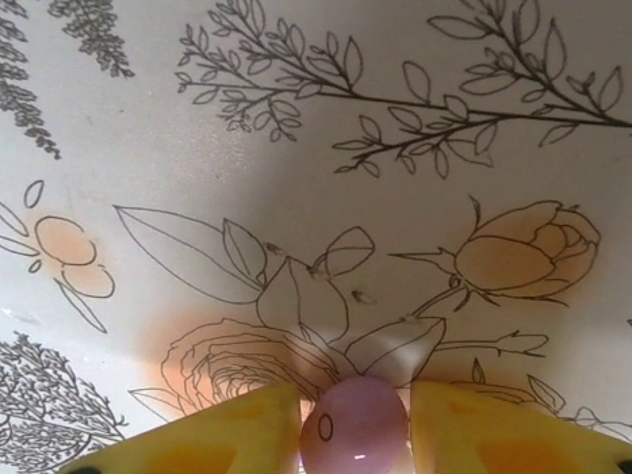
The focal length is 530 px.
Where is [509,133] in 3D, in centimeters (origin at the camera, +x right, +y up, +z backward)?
(2.3, 1.3, -6.2)

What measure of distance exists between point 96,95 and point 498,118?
0.053m

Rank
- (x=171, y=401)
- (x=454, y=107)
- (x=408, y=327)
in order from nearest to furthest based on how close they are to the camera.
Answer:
(x=454, y=107) < (x=408, y=327) < (x=171, y=401)

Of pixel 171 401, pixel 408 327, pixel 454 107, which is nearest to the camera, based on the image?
pixel 454 107

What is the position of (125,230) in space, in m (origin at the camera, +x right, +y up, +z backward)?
(-0.030, 0.001, -0.086)

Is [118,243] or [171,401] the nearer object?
[118,243]

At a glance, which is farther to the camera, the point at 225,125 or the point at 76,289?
the point at 76,289

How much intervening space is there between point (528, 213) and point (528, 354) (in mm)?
26

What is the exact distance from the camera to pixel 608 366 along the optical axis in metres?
0.080

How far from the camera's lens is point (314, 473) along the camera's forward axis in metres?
0.092

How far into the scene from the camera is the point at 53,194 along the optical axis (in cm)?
8.4

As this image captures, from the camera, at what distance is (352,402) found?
0.291 feet

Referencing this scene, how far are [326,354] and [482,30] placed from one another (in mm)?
58

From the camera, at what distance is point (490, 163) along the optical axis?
0.213 feet

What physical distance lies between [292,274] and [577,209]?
4.2 cm

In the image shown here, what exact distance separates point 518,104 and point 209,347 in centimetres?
6.7

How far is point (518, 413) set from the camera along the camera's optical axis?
0.076 metres

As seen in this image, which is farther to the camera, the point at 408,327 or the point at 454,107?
the point at 408,327

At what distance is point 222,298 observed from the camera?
0.293ft

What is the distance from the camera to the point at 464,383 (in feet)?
0.292

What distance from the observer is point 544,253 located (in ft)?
0.232

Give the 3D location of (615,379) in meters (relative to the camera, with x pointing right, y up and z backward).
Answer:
(0.047, -0.022, -0.081)

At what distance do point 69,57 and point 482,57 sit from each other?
0.053 m
